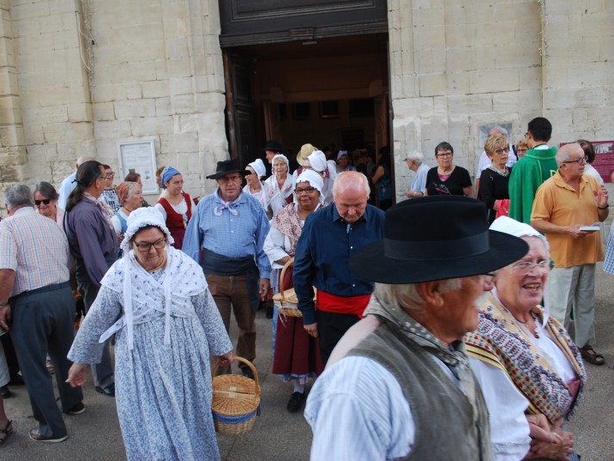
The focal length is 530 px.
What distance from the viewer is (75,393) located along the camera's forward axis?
4.37 meters

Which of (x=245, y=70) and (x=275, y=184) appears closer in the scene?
(x=275, y=184)

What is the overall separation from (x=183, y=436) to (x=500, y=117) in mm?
6518

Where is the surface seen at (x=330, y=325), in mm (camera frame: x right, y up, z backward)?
(162, -655, -3653)

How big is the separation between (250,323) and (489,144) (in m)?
3.41

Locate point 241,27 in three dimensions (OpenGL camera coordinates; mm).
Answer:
(-1042, 3213, -8415)

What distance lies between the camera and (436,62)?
7.70 m

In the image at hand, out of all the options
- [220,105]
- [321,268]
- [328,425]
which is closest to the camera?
[328,425]

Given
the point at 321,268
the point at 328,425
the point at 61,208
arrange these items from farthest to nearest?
the point at 61,208 → the point at 321,268 → the point at 328,425

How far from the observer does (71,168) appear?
8.75 m

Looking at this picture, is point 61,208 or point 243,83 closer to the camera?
point 61,208

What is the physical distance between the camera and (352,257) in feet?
5.76

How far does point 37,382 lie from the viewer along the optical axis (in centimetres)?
391

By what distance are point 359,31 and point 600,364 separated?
5722mm

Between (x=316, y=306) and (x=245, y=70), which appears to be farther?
(x=245, y=70)

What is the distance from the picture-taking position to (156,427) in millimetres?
2917

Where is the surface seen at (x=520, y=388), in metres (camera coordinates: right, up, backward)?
(0.85, -0.63, -2.11)

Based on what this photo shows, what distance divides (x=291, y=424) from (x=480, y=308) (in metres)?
2.41

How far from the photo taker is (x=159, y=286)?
305 cm

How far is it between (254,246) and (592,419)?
2977 millimetres

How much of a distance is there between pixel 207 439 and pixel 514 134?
20.9 ft

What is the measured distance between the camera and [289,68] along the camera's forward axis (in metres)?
13.1

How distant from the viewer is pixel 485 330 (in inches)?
81.2
